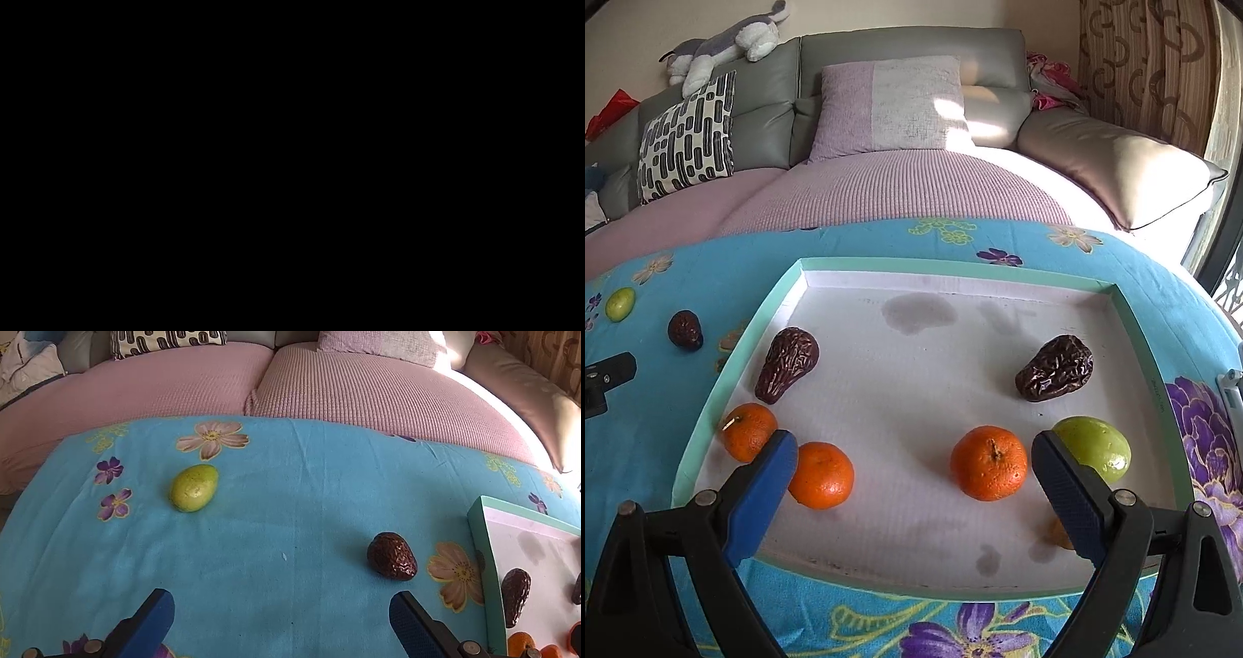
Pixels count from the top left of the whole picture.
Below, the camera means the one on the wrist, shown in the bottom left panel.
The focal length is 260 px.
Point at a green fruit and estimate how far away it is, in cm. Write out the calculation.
Position in the image: (193, 487)
Edge pixels: (174, 506), (214, 466)
Span in the image = sqrt((214 - 174)^2 + (506 - 466)^2) = 57 px
Physical span: about 5.2 cm
Distance = focal length * physical span / span in the image = 260 * 5.2 / 57 = 23.7 cm
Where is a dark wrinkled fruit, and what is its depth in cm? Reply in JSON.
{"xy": [393, 562], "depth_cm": 18.1}
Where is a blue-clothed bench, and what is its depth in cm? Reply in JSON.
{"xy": [275, 596], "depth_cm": 18.4}
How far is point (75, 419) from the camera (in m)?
0.394
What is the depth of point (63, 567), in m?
0.179
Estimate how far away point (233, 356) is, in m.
0.569
